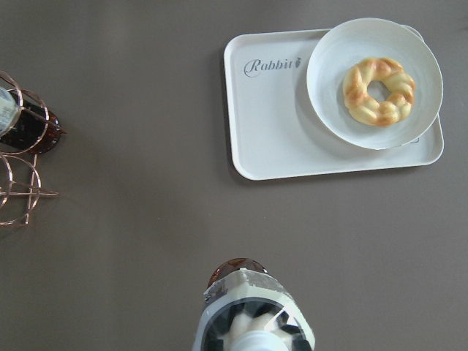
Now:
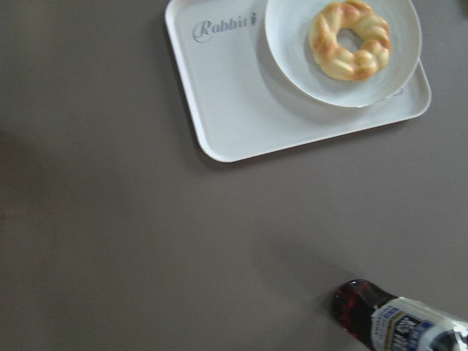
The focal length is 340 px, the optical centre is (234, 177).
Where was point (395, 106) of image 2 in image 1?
[410, 153]
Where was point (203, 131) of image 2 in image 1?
[240, 151]
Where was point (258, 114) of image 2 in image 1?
[288, 143]
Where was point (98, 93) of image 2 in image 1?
[159, 106]
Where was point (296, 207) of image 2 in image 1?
[309, 227]
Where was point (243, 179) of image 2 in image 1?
[266, 196]
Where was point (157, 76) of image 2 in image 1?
[209, 99]
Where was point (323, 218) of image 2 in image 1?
[331, 240]
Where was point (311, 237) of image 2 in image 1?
[318, 255]
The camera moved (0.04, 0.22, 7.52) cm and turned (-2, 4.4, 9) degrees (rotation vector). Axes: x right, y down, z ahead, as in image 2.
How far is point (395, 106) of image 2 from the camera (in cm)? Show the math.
Same point in image 1: (410, 153)
Lens distortion: small
Corrected for the turn = (410, 153) rotated by (2, -4.4, -9) degrees = (372, 118)
Disparity in x = 372 - 395 = -23 px
Pixels from centre = 372 - 234 = 138 px
Depth = (focal length * move right - pixels from centre * move ahead) / disparity = (340 * 0.04 - 138 * 7.52) / (-23) = (13.6 - 1037.76) / (-23) = -1024.16 / (-23) = 44.5 cm
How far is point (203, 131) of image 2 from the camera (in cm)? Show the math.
Same point in image 1: (240, 151)
Lens distortion: small
Corrected for the turn = (240, 151) rotated by (2, -4.4, -9) degrees = (209, 140)
Disparity in y = 140 - 131 = 9 px, too small to triangulate
Estimated depth: about 42.0 cm
